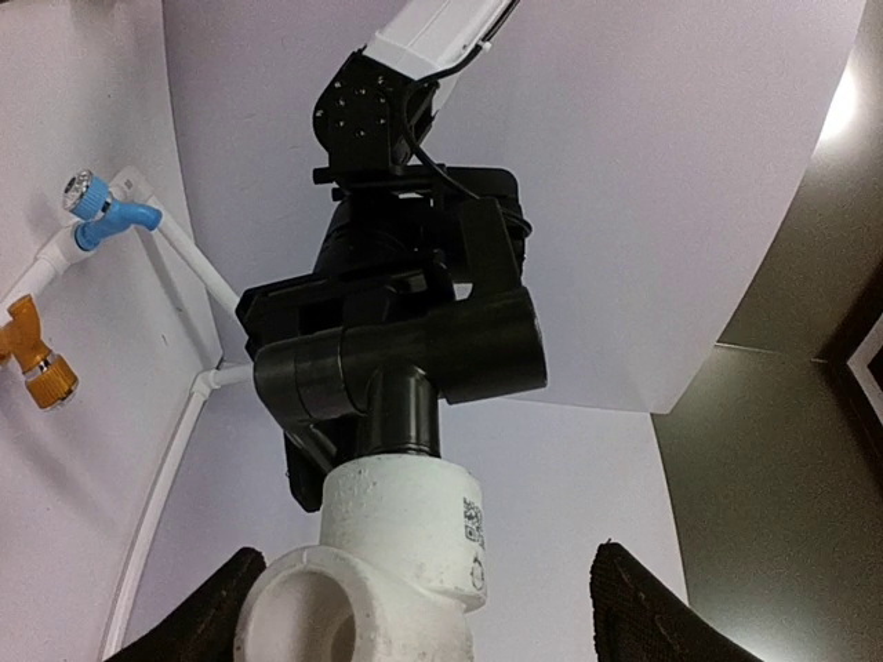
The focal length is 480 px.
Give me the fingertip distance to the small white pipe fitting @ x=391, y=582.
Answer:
About 25 millimeters.
